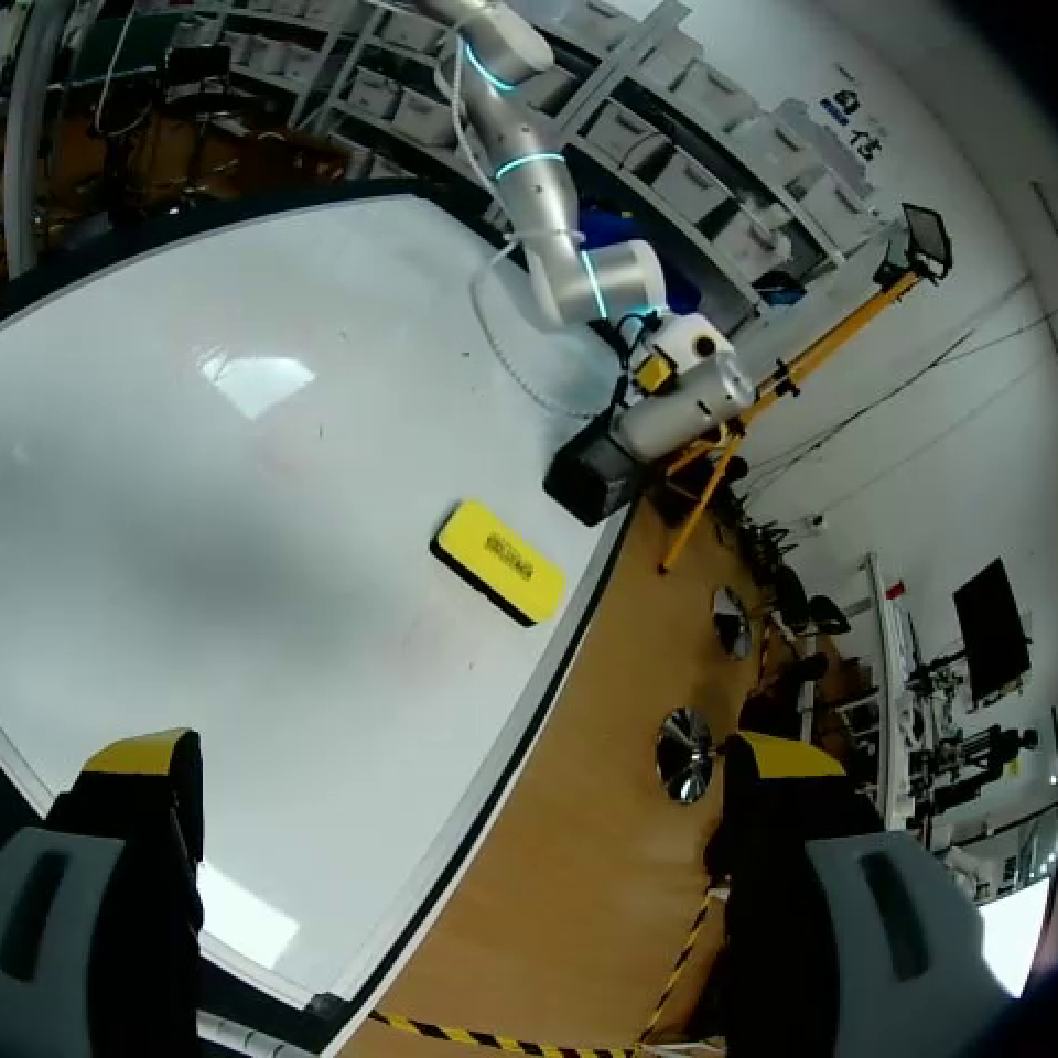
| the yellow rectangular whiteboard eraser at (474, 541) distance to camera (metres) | 0.357 |
